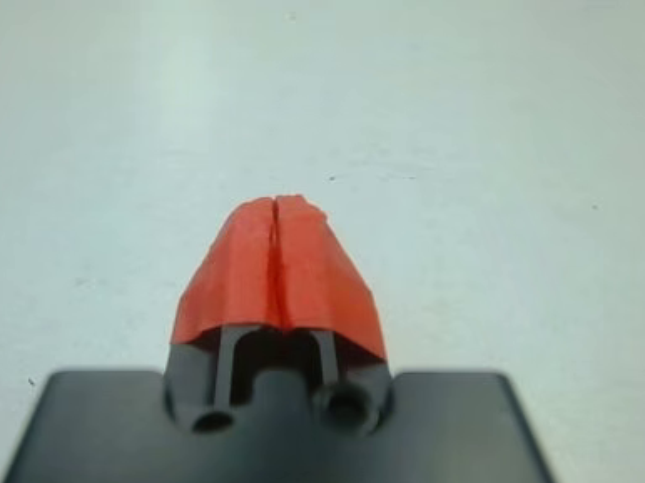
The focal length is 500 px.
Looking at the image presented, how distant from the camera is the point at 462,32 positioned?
44.5cm

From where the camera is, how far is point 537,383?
148mm

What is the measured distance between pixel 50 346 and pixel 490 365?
13.5cm

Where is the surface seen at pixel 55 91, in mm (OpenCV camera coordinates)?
(-182, -103, 327)

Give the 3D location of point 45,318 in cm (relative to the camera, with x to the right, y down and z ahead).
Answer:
(-9.3, 2.6, 15.9)

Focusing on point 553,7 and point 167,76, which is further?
point 553,7

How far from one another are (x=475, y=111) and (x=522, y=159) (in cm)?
6.1

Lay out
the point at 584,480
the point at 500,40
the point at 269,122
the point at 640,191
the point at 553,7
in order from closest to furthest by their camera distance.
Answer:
the point at 584,480
the point at 640,191
the point at 269,122
the point at 500,40
the point at 553,7

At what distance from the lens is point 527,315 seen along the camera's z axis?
0.557 feet

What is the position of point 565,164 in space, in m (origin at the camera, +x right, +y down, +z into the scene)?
(0.117, -0.037, 0.256)

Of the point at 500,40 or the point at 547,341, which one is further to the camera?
the point at 500,40

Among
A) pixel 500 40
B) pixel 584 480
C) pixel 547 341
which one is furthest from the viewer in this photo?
pixel 500 40

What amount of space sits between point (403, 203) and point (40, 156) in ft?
0.62

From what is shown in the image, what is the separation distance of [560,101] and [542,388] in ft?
0.76

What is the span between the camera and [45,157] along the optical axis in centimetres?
25.0

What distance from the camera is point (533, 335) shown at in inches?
6.40

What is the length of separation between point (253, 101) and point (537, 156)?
16.8cm

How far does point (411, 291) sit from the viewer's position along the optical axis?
0.18m

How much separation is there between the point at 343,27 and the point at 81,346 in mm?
393

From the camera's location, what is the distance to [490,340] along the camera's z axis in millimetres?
160

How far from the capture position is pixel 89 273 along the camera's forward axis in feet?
0.59

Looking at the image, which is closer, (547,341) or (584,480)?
(584,480)

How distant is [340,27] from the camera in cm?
45.8
